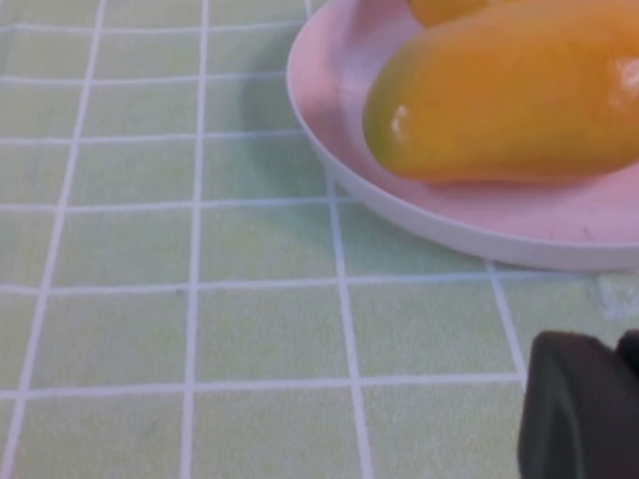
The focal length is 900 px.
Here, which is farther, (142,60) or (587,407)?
(142,60)

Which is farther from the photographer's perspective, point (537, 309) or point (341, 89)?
point (341, 89)

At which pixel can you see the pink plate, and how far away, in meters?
(334, 92), 0.356 meters

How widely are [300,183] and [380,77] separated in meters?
0.050

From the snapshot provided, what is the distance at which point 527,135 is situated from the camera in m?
0.281

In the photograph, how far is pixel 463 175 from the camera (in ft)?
0.965

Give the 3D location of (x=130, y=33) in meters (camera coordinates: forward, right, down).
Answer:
(0.395, -0.084, -0.092)

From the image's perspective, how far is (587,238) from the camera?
301 millimetres

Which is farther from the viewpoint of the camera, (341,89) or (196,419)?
(341,89)

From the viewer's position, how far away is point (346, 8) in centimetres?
37.1

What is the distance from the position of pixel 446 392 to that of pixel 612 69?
0.110 m

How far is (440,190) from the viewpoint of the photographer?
0.318 m

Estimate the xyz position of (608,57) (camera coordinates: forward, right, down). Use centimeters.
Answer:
(28.0, 8.7, -5.5)

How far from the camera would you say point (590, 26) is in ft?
0.940

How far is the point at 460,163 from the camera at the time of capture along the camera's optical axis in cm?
28.7

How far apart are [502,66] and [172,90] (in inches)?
5.59

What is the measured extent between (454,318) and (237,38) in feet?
0.580

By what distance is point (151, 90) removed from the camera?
14.30 inches
